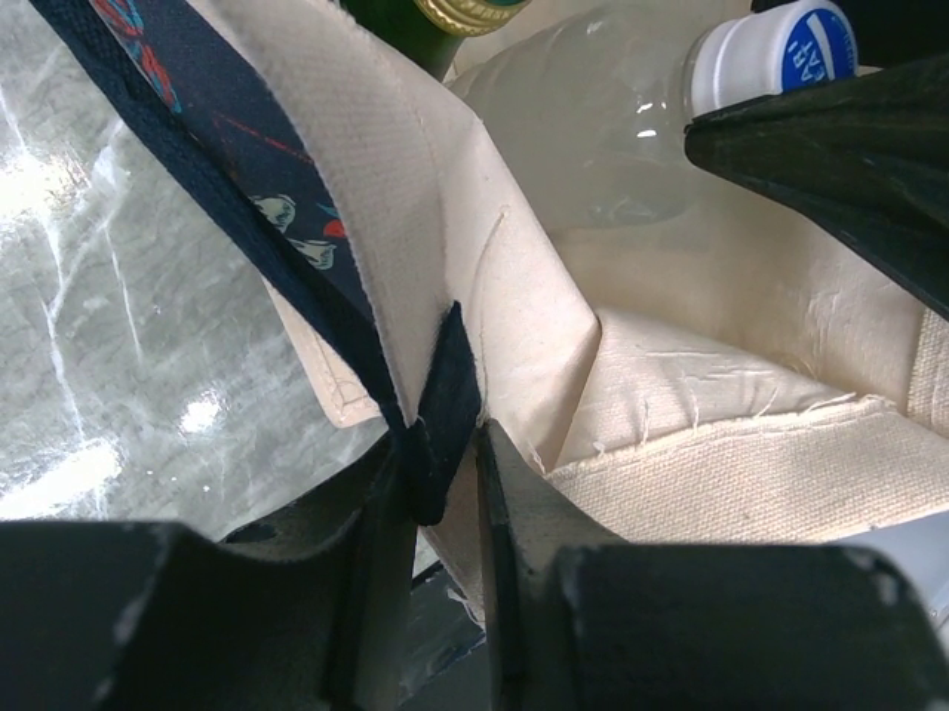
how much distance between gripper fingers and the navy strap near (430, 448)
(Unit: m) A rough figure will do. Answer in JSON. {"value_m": 0.05}
